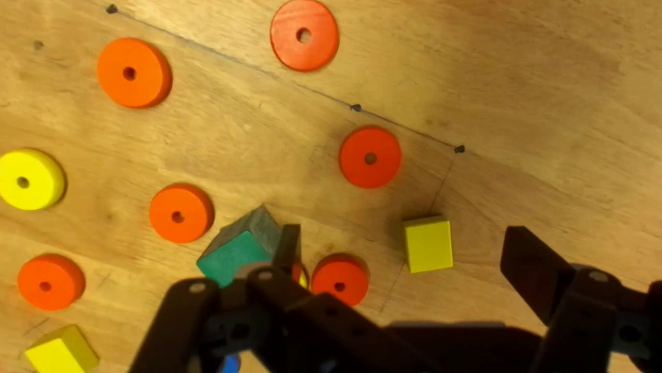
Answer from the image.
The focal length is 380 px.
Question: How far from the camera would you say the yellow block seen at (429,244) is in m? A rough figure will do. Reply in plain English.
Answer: The yellow block seen at (429,244) sits about 0.23 meters away.

